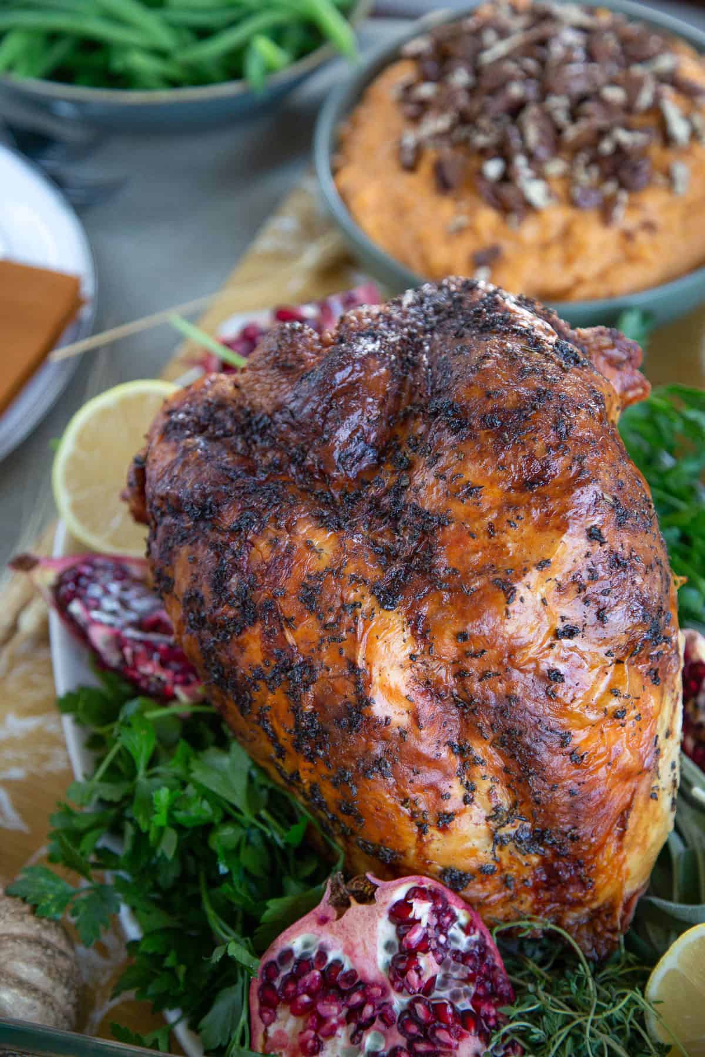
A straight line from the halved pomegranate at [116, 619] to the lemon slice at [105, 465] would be 81 millimetres long.
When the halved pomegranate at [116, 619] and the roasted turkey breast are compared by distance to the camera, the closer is the roasted turkey breast.
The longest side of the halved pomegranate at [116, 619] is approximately 85 millimetres.
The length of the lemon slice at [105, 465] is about 69 millimetres.
